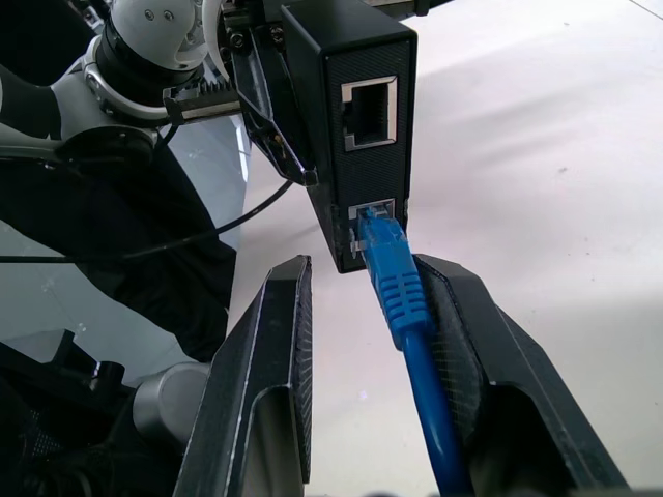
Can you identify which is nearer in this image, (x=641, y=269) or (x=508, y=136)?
(x=641, y=269)

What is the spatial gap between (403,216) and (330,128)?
0.03 m

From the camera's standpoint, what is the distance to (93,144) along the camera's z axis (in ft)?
0.91

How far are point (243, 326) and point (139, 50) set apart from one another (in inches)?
8.63

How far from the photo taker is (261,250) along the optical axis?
0.33 metres

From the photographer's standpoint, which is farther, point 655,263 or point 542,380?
point 655,263

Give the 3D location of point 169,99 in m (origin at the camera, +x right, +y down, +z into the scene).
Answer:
(-0.058, -0.055, 0.151)

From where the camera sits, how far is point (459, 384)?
0.07m

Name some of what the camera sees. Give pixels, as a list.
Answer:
- blue Ethernet cable (400, 286)

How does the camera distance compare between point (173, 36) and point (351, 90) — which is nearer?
point (351, 90)

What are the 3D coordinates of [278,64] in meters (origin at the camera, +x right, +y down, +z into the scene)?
(-0.014, -0.052, 0.116)

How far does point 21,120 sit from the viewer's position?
26.1 centimetres

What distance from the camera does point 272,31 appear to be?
0.13 meters

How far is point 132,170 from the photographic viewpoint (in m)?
0.29

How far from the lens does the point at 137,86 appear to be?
24.9cm

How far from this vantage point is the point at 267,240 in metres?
0.33

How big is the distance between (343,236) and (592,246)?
0.17m

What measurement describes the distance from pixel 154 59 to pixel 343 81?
19.2cm
